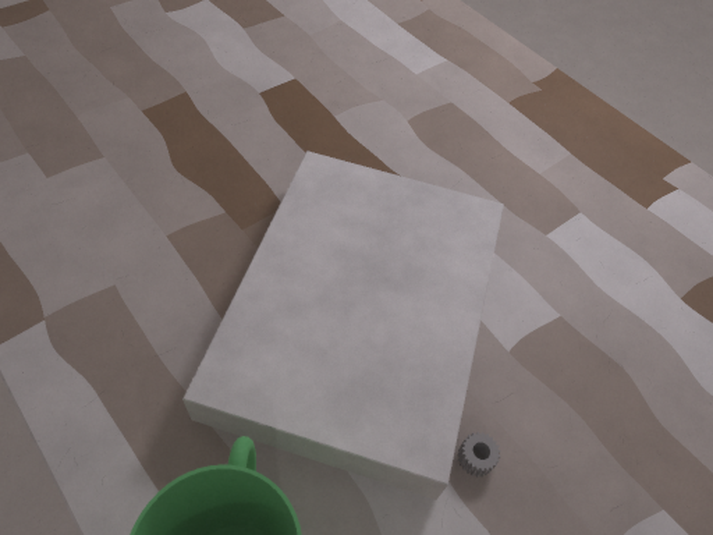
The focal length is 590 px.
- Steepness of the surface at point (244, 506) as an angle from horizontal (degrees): 85
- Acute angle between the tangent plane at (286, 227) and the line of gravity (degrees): 90
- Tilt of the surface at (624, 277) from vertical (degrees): 90
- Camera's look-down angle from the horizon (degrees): 55
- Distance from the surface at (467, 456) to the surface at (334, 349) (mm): 116
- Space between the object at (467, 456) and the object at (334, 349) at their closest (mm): 8
